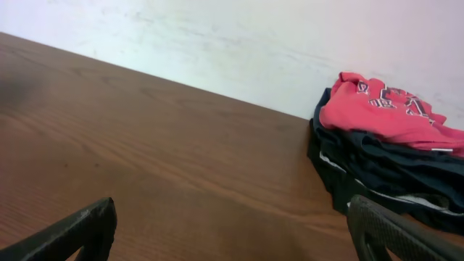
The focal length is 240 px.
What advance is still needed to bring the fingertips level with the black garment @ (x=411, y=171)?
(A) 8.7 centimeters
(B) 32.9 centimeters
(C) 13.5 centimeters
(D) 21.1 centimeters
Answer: D
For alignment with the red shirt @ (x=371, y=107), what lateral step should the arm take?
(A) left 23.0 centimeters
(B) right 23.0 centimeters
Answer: B
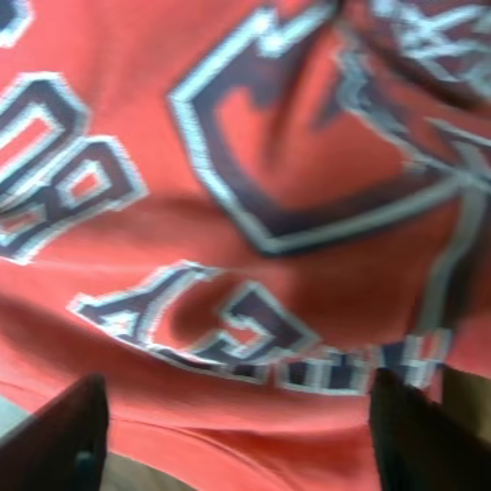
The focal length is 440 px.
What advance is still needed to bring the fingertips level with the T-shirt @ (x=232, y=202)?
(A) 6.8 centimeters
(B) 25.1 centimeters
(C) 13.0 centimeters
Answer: A
